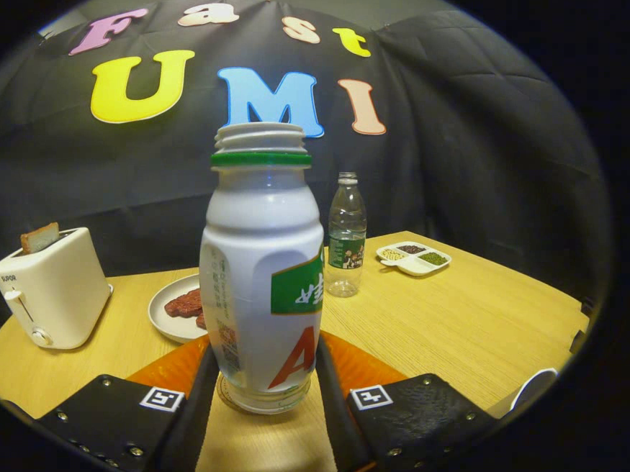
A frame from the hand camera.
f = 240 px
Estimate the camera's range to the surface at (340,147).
75.3 cm.
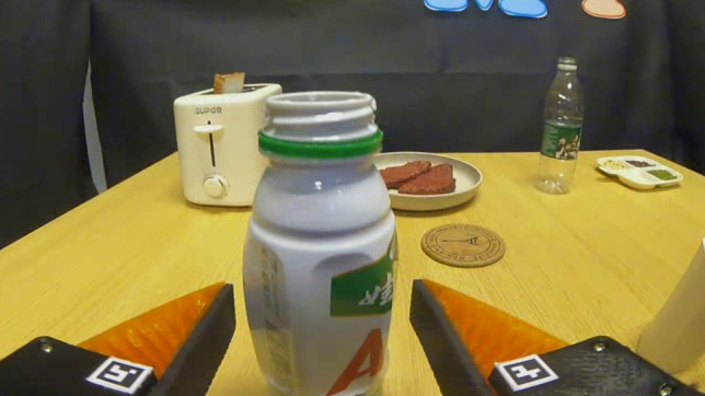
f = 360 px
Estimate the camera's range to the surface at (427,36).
70.7 cm.
